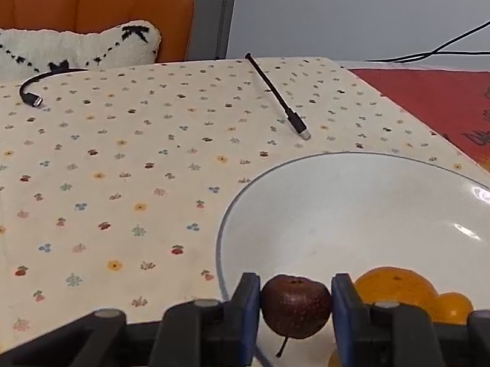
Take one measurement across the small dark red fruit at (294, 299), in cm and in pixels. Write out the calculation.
Physical size ≈ 2.3 cm
Edge pixels: (285, 274), (308, 338)
Size in the image = √((308 − 285)² + (338 − 274)²) = 68 px
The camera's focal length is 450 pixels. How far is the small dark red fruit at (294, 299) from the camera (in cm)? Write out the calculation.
Distance = focal length × physical size ÷ size in the image = 450 × 2.3 ÷ 68 = 15.2 cm
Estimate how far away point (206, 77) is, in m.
0.46
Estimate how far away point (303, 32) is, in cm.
139.7
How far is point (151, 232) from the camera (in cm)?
24.9
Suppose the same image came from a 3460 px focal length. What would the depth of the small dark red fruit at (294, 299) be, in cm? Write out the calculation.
Distance = focal length × physical size ÷ size in the image = 3460 × 2.3 ÷ 68 = 117.0 cm
